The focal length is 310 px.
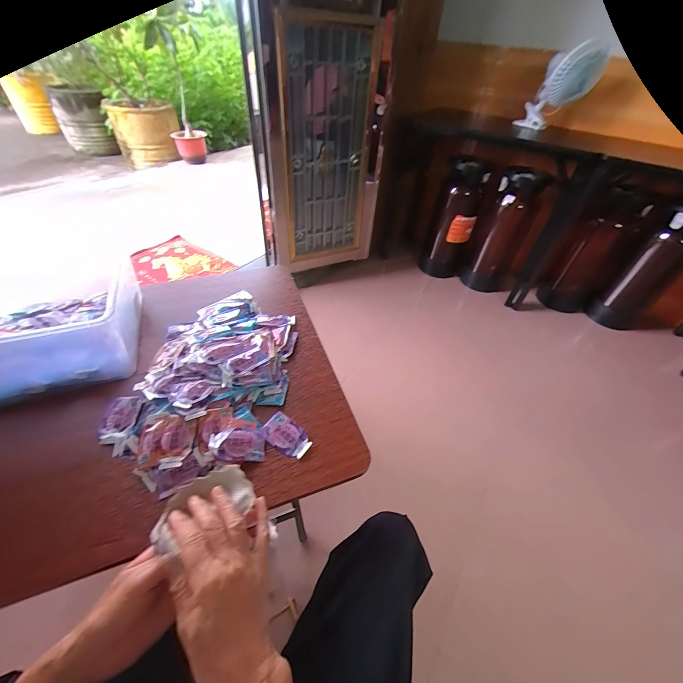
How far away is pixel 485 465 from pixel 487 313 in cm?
86.1

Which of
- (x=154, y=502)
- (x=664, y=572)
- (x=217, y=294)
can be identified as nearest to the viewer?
(x=154, y=502)

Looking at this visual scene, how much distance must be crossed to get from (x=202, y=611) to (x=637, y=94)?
2.079 metres

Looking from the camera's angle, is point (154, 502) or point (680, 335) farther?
point (680, 335)

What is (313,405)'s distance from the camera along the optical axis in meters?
0.520

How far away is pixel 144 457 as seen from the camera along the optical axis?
429 mm

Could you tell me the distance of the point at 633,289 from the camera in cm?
149.4

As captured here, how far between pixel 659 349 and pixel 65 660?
2.266 metres

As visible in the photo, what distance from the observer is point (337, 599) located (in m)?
0.426

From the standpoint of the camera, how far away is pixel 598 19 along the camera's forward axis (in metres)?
1.031

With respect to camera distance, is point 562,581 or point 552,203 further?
point 552,203

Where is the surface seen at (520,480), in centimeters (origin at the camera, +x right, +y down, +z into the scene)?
(90.3, 70.4, 155.3)

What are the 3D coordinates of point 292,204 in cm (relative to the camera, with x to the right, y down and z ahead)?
(-22.2, -61.2, 137.8)

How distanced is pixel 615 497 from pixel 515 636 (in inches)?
27.97

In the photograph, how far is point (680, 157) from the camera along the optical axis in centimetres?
120.7

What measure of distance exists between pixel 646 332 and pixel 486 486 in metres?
1.186

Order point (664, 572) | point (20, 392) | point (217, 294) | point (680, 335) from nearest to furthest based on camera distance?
point (20, 392) < point (217, 294) < point (664, 572) < point (680, 335)

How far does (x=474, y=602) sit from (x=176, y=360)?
1551 mm

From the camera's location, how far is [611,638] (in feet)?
3.495

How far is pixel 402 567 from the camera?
1.472 feet

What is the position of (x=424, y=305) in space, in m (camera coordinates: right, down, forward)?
(0.509, -0.218, 1.882)

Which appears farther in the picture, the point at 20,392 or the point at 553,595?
the point at 553,595

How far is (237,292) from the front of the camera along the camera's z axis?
0.690 meters
